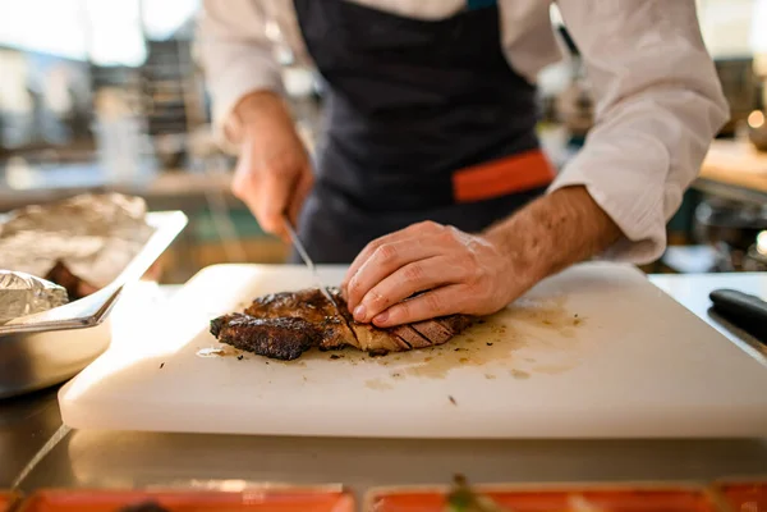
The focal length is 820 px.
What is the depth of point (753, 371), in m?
0.65
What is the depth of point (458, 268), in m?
0.71
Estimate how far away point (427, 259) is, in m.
0.71
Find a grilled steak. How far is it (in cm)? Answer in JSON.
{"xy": [321, 327], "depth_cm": 69.5}
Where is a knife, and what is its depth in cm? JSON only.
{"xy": [309, 263], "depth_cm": 83.5}
